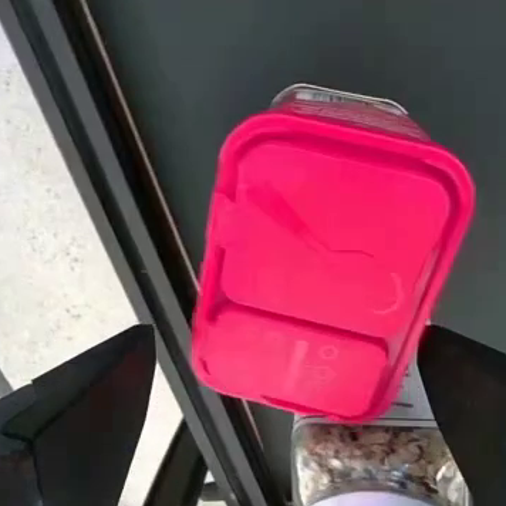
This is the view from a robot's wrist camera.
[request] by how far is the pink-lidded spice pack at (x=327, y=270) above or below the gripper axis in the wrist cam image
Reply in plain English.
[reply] To bring the jaws onto the pink-lidded spice pack at (x=327, y=270) vertically in the wrist view, the gripper should travel 2.5 cm up.
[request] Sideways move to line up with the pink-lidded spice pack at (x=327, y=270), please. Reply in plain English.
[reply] The off-center distance of the pink-lidded spice pack at (x=327, y=270) from the gripper centerline is 0.4 cm right.
